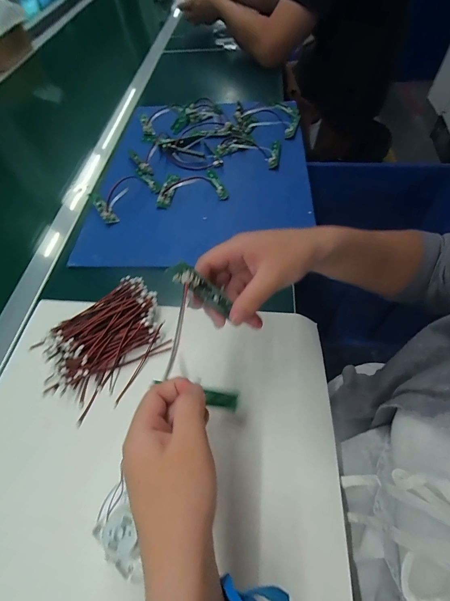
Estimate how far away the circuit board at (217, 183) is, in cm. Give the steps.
Edge pixels: (209, 169), (226, 200)
Actual size ≈ 6.1 cm
Size in the image = √((226 − 209)² + (200 − 169)²) = 35 px
Focal length ≈ 300 px
Depth = focal length × actual size ÷ size in the image = 300 × 6.1 ÷ 35 = 52.3 cm
